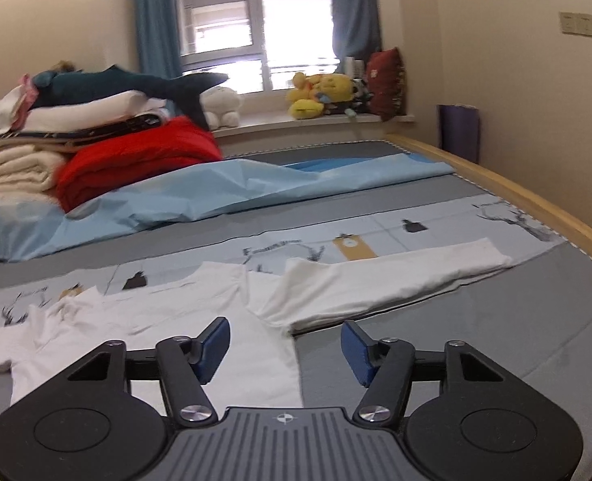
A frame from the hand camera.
Query: The point at x=239, y=57 vs the point at x=79, y=218: how much deeper into the scene is the first?
Result: roughly 1108 millimeters
Query: Find the depth of the point at x=275, y=326.
Result: roughly 424 millimeters
Query: Which of the point at x=524, y=245 or the point at x=158, y=40 is the shorter distance from the camera?
Result: the point at x=524, y=245
Query: Would you say the point at x=469, y=248 lies more than 700 millimeters from where the camera is? Yes or no?
Result: no
Query: Checking: how far is the point at x=48, y=104 from my camera right now?
Result: roughly 784 millimeters
Query: How long would a straight line from the point at x=79, y=218 to the point at x=275, y=326 be?
Result: roughly 799 millimeters
